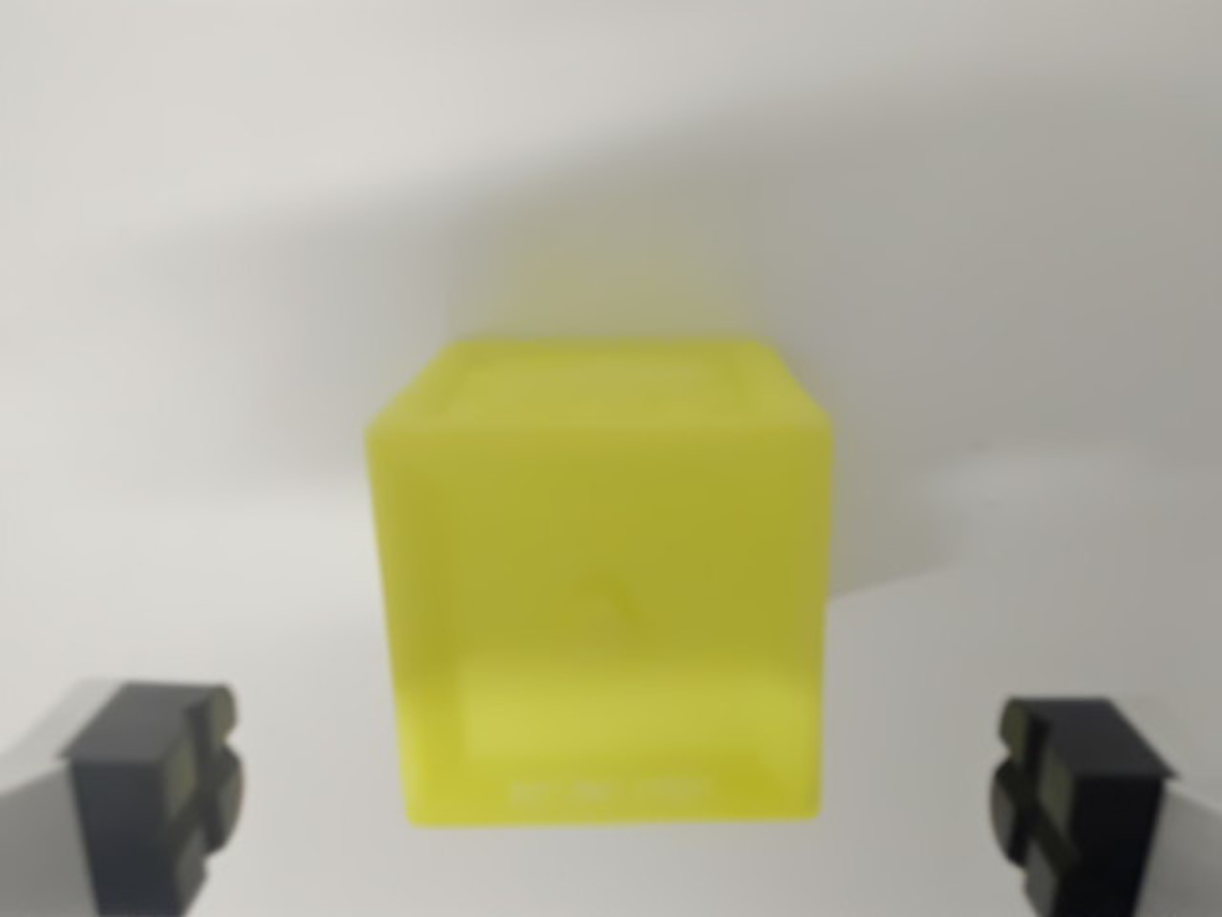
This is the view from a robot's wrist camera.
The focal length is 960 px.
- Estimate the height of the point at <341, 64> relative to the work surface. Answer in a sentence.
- It's 0.0 centimetres up.
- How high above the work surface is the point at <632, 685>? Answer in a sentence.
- Its height is 5.1 centimetres.
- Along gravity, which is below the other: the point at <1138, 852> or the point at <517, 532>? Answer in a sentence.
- The point at <517, 532> is lower.
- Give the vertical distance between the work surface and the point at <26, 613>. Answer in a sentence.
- It's 0.0 centimetres up.
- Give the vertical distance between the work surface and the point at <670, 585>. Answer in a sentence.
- It's 5.1 centimetres up.
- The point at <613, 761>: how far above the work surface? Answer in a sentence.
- It's 5.2 centimetres up.
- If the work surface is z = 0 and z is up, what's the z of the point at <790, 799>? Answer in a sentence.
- It's 5.3 centimetres up.
